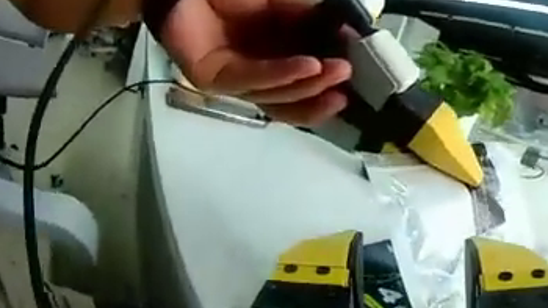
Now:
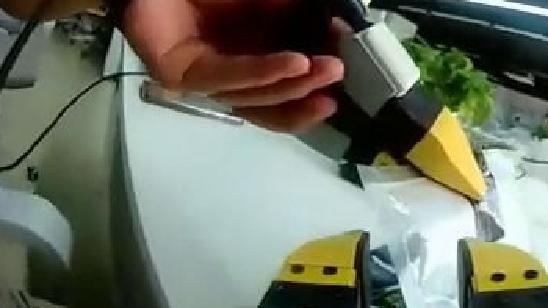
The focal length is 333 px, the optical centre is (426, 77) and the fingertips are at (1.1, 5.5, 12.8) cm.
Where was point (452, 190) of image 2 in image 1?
[451, 176]
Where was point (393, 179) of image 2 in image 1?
[395, 164]
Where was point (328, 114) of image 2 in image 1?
[338, 109]
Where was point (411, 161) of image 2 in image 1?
[413, 150]
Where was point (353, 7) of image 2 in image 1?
[359, 16]
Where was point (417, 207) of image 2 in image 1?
[417, 189]
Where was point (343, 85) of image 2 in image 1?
[351, 83]
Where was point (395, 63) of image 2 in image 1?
[396, 63]
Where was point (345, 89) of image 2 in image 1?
[353, 87]
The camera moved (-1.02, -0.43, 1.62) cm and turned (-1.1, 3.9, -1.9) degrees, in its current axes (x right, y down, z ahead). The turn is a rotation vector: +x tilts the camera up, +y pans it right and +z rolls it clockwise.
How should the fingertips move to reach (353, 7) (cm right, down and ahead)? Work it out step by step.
Match in image 1: (359, 16)
Lens distortion: too large to triangulate
Depth by eye ≈ 15.6 cm
Right of the camera ≈ -3.6 cm
Down from the camera ≈ -3.4 cm
Offset = (right, down, depth) − fingertips = (-3.6, -3.4, 15.6) − (1.1, 5.5, 12.8) = (-4.7, -8.9, 2.8) cm
Between the fingers? no
